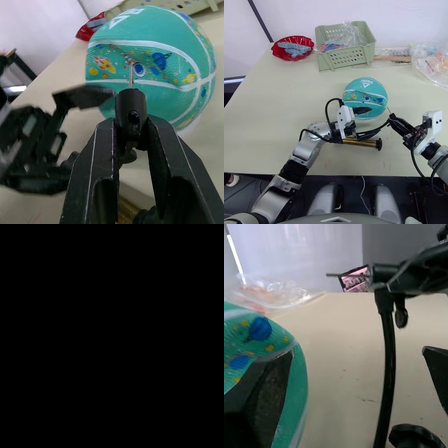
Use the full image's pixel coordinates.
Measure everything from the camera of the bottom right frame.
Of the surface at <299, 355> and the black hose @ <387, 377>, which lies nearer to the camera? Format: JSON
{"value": "black hose @ <387, 377>"}
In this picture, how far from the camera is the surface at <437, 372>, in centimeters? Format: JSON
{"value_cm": 8.7}
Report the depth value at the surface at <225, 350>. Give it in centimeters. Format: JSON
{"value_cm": 12.8}
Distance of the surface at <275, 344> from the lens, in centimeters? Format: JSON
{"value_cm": 15.4}
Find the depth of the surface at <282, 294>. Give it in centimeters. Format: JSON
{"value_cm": 56.4}
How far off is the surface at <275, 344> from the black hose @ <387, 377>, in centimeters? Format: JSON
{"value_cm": 9.4}
